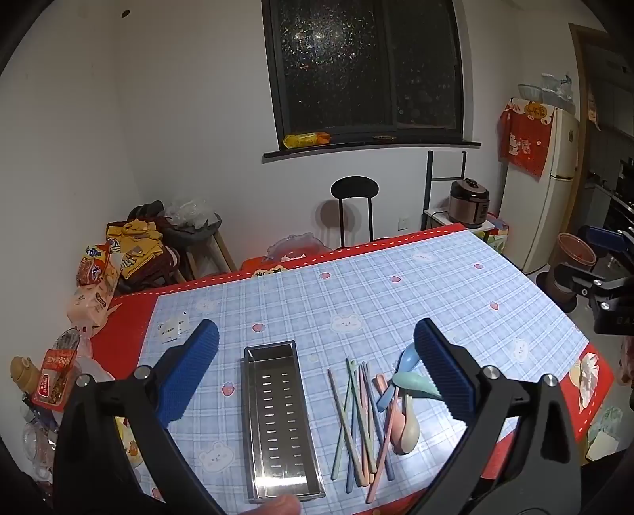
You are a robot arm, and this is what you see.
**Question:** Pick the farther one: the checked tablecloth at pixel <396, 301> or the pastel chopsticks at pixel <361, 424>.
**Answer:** The checked tablecloth, by depth.

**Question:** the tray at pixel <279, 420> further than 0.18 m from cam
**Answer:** Yes.

